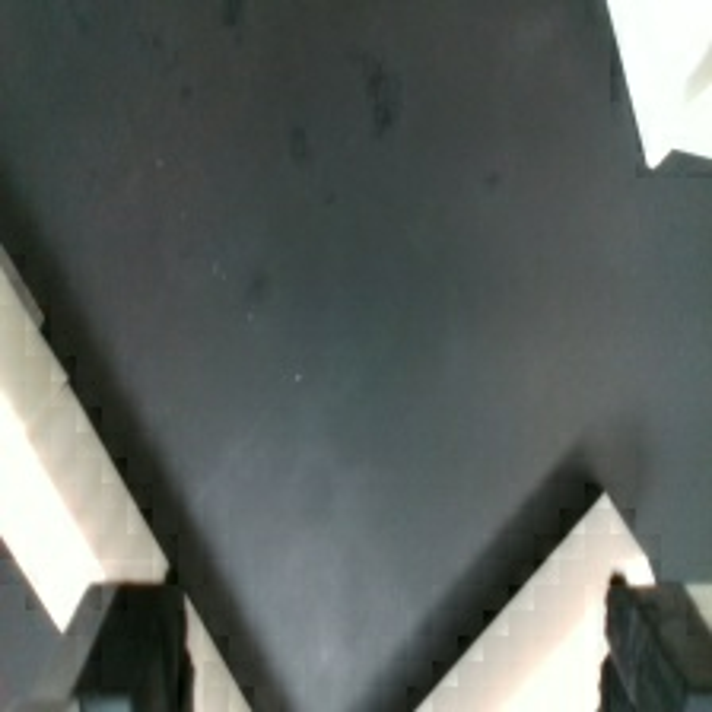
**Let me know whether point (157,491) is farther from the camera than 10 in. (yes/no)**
no

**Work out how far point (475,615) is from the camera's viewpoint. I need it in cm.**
about 21.6 cm

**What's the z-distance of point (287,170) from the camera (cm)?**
about 18.1 cm

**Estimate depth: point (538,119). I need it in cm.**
about 18.3 cm

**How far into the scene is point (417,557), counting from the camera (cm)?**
about 21.0 cm

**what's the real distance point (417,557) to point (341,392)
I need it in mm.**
about 52 mm

